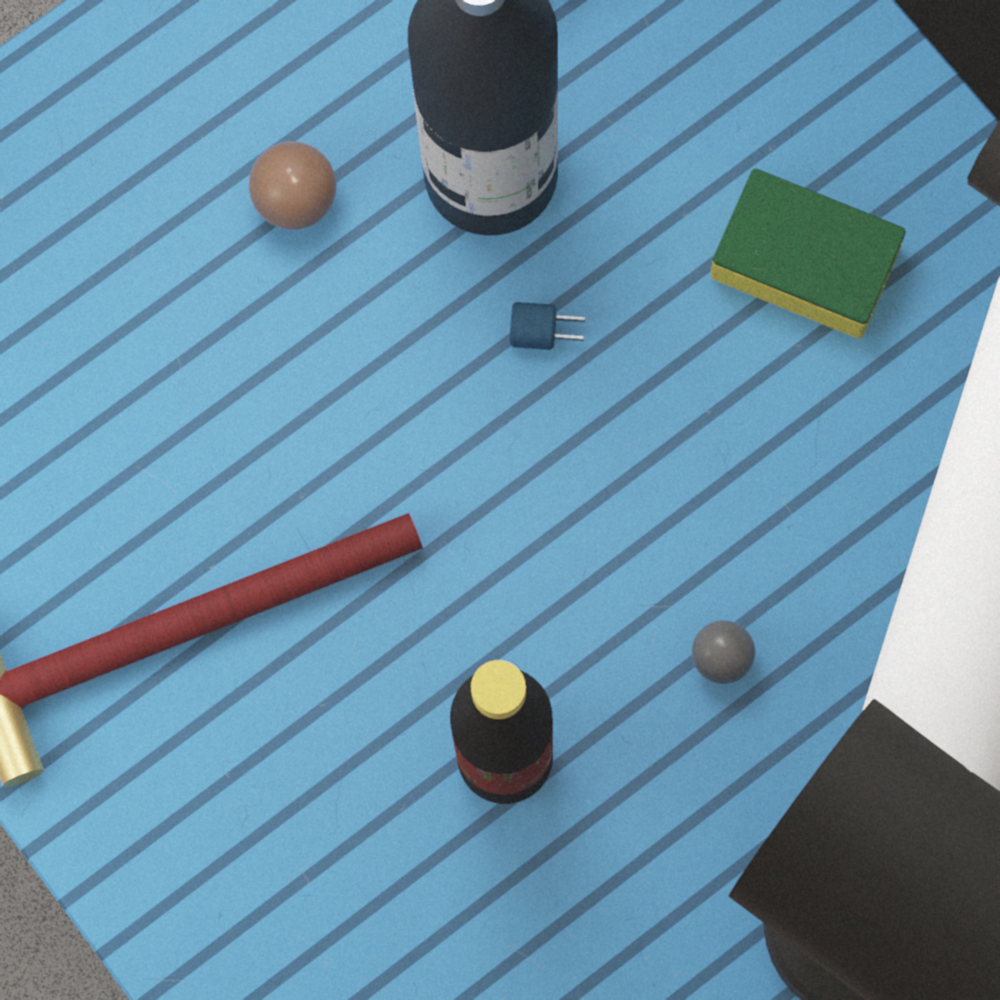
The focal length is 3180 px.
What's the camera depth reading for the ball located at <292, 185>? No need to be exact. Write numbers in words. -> two hundred two centimetres
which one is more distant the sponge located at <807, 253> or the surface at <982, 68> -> the surface at <982, 68>
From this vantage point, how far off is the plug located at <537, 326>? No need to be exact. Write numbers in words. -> two hundred three centimetres
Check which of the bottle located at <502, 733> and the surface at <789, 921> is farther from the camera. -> the bottle located at <502, 733>
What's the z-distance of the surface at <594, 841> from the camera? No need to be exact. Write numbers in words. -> one hundred ninety-seven centimetres
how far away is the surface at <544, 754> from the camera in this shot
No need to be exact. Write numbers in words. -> one hundred eighty-eight centimetres
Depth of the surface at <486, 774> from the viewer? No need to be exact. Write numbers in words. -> one hundred eighty-seven centimetres
